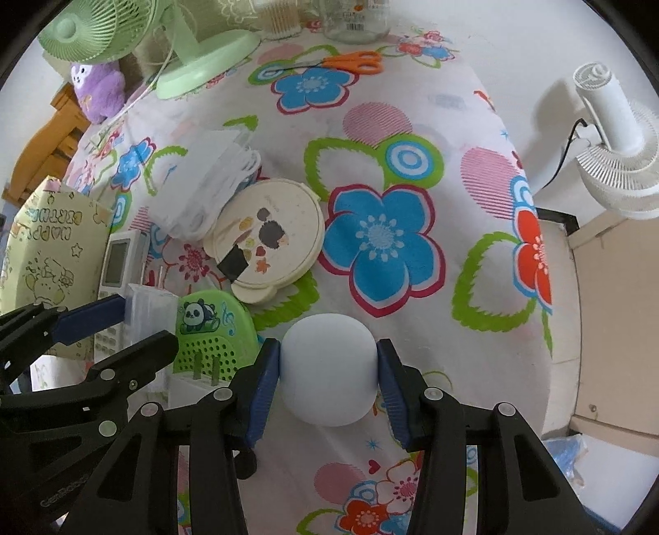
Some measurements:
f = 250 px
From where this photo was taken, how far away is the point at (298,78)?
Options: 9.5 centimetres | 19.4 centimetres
19.4 centimetres
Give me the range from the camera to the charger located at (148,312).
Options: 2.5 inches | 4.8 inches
4.8 inches
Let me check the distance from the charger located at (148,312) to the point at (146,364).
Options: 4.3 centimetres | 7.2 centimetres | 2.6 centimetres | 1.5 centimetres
4.3 centimetres
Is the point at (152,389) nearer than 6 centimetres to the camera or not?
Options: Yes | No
No
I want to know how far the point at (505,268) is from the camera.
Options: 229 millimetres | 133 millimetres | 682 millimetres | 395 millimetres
133 millimetres
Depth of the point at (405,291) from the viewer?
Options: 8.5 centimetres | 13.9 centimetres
13.9 centimetres
